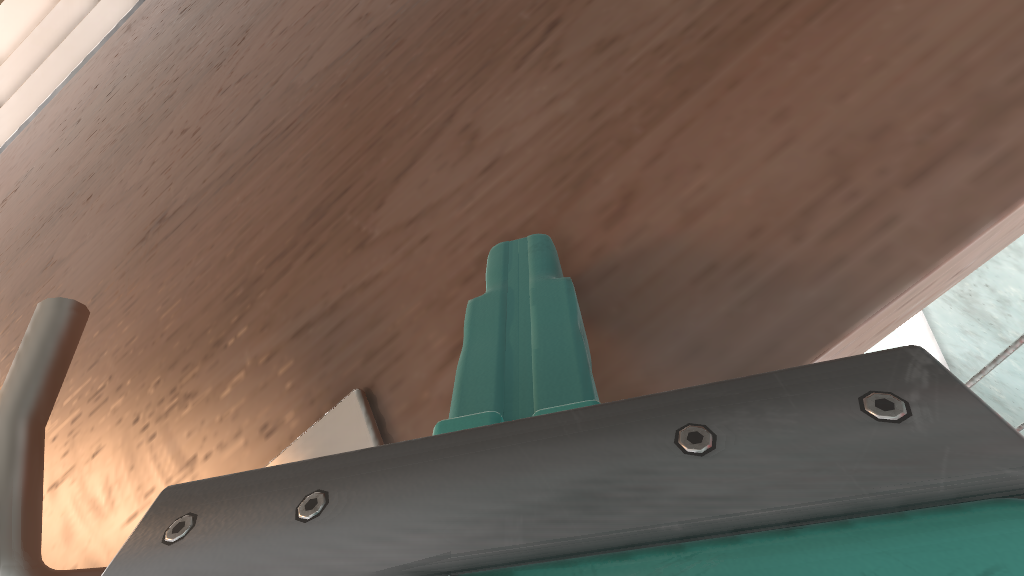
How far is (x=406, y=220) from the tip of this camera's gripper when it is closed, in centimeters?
7.4

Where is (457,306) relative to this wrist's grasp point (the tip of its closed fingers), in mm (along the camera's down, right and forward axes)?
(14, -24, 19)

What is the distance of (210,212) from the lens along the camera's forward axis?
288 millimetres

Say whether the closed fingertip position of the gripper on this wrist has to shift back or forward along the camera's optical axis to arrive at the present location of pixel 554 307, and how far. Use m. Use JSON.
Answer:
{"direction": "back", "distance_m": 0.043}

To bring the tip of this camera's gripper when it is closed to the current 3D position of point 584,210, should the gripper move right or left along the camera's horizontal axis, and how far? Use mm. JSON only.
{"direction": "right", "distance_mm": 20}

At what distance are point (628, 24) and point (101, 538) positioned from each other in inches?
12.37

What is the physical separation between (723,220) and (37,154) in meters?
0.726

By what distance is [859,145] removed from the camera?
0.426 ft

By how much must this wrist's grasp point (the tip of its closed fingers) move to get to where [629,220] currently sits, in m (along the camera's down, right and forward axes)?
(-0.014, 0.033, 0.001)

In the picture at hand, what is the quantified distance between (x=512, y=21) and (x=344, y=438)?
0.642 feet

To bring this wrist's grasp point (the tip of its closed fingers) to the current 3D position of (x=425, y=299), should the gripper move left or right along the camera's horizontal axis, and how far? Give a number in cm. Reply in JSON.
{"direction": "left", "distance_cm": 3.7}

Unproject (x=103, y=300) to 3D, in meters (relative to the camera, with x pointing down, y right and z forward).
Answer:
(0.008, -0.263, 0.308)

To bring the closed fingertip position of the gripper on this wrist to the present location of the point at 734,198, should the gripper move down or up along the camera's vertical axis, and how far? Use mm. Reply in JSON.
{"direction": "up", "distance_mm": 19}

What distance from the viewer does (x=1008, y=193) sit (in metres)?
0.110

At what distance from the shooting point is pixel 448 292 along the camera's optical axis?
0.176 metres

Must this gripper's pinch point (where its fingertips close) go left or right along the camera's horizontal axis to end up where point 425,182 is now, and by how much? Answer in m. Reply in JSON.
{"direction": "left", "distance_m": 0.042}

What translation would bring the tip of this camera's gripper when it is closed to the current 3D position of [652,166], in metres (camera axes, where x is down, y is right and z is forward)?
(-0.033, 0.042, 0.005)

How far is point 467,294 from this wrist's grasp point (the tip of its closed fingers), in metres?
0.030

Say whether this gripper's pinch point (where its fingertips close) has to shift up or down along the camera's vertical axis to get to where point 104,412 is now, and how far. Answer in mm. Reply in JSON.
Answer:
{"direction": "down", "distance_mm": 73}

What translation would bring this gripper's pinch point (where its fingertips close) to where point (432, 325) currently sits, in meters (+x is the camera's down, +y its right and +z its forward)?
(0.021, -0.034, 0.021)
